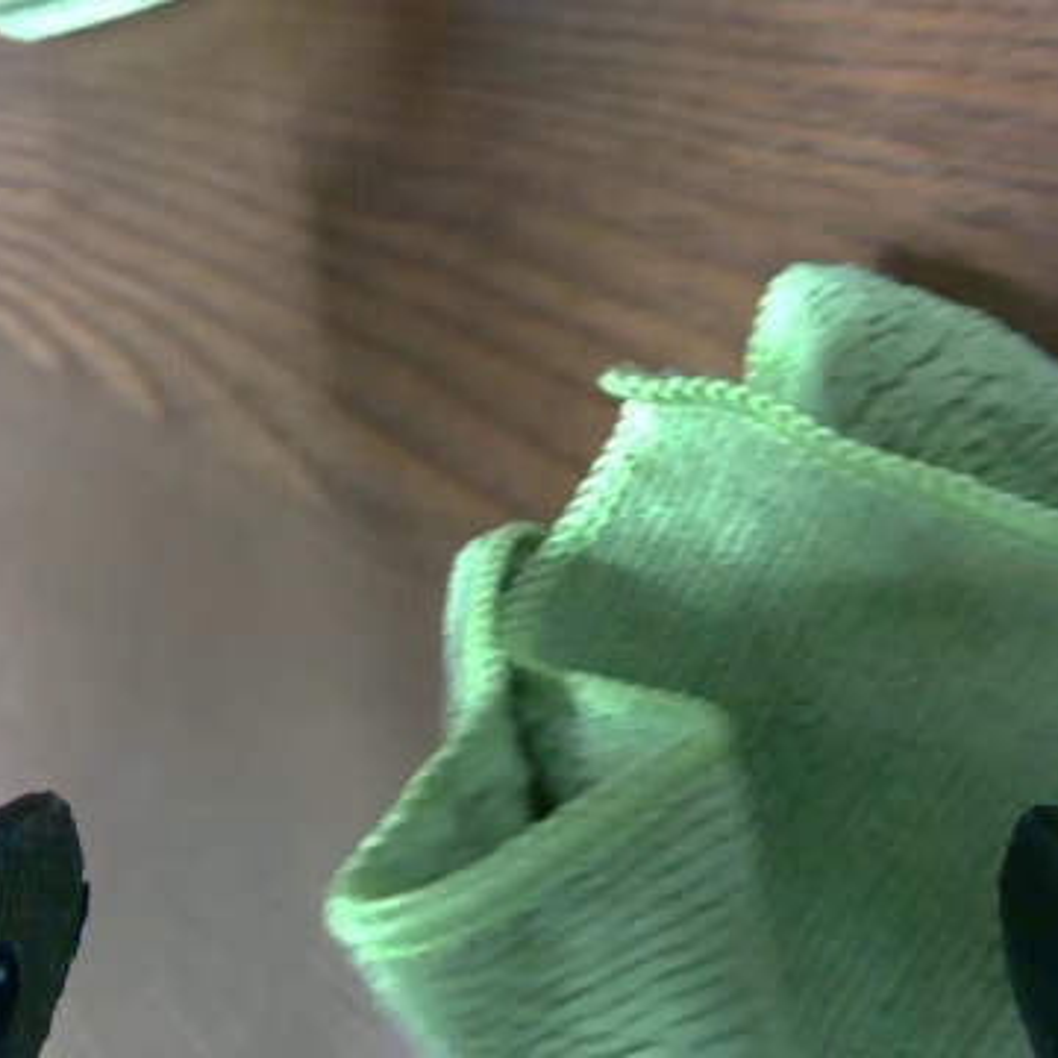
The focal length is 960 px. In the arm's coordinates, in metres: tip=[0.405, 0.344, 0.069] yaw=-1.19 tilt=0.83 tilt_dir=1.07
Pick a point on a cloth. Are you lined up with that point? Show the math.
Cloth: pixel (903, 603)
Spot straight below the gripper: (606, 855)
Offset right in the image ≈ 0.025 m
Offset up in the image ≈ 0.030 m
Image right, in the arm's axes = (cos(yaw), sin(yaw)) = (cos(-1.19), sin(-1.19)) = (0.372, -0.928)
Image up, in the arm's axes = (-sin(yaw), cos(yaw)) = (0.928, 0.372)
Move = offset right · image right + offset up · image up = 0.025 · (0.372, -0.928) + 0.030 · (0.928, 0.372) = (0.037, -0.012) m
New position = tip + move = (0.405, 0.344) + (0.037, -0.012) = (0.442, 0.332) m
Length of the move = √(0.037² + (-0.012)²) = 0.039 m
Lined up (within 0.02 m)? 0.039 ≥ 0.02, so no
